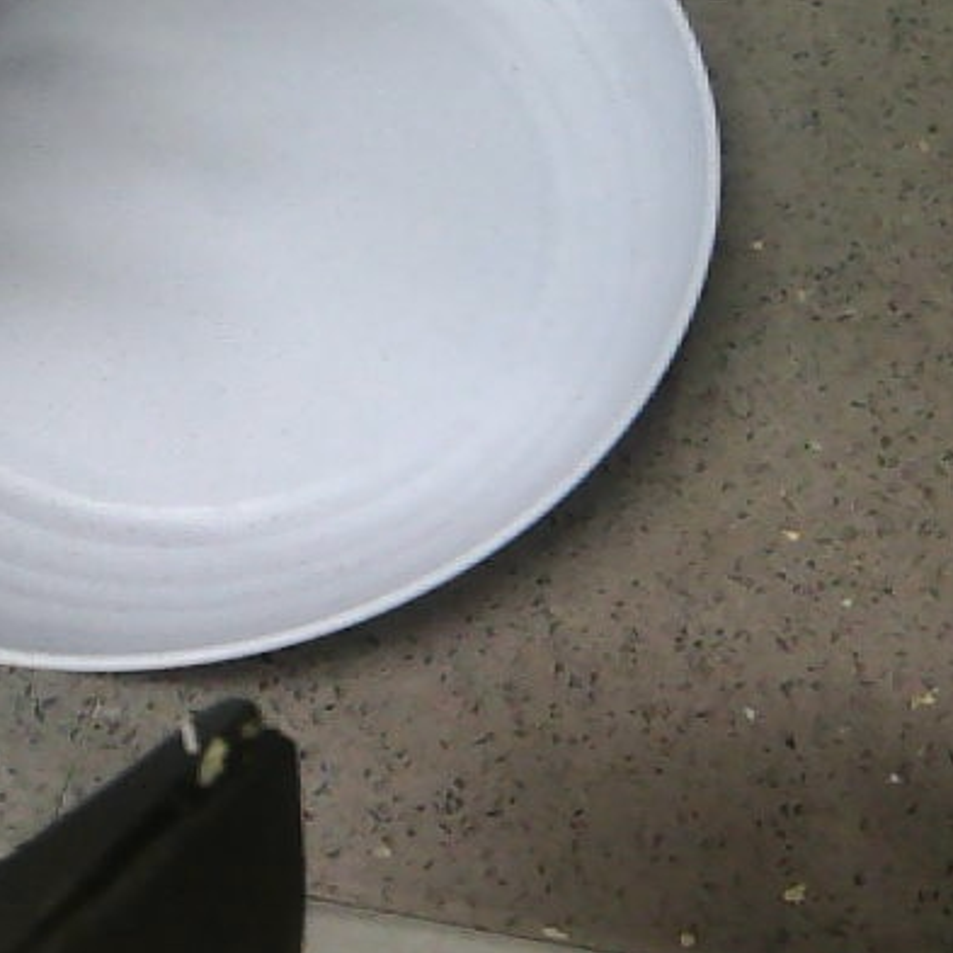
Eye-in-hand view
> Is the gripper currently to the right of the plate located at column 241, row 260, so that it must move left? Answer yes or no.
yes
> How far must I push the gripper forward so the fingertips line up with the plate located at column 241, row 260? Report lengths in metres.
approx. 0.171 metres
